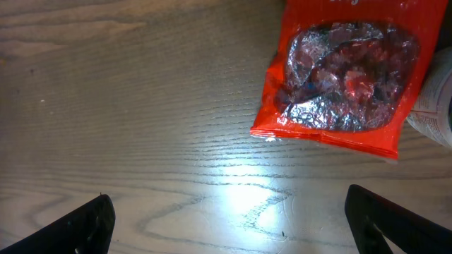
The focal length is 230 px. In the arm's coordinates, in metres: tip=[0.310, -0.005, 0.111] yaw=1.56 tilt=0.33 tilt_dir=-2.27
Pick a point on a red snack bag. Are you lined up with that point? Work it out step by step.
Red snack bag: pixel (346, 71)
Going straight down, the gripper lands at: (258, 136)
Gap right in the picture: about 0.059 m
Gap up in the picture: about 0.058 m
Picture right, in the arm's axes = (cos(yaw), sin(yaw)) = (cos(1.56), sin(1.56)) = (0.011, 1.000)
Picture up, in the arm's axes = (-sin(yaw), cos(yaw)) = (-1.000, 0.011)
Move = gap right * picture right + gap up * picture up = 0.059 * (0.011, 1.000) + 0.058 * (-1.000, 0.011) = (-0.057, 0.060) m
Goal = tip + move = (0.310, -0.005) + (-0.057, 0.060) = (0.253, 0.055) m
Distance to move = sqrt((-0.057)^2 + 0.060^2) = 0.083 m
Lined up (within 0.02 m)? 0.083 >= 0.02, so no
